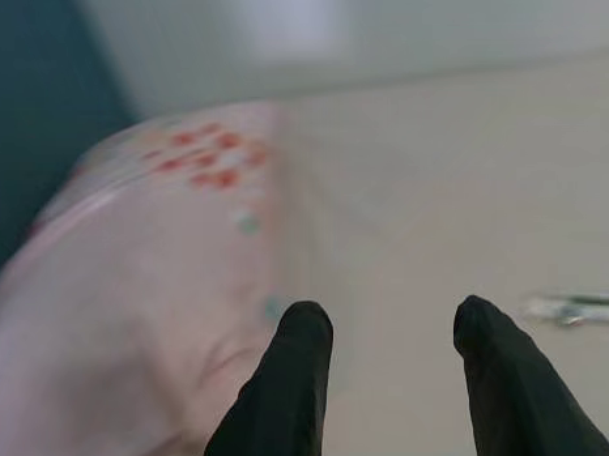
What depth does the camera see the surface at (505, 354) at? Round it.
Roughly 8 cm from the viewpoint.
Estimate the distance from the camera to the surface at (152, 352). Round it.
Maybe 50 cm.
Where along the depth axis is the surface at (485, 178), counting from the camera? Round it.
About 81 cm.
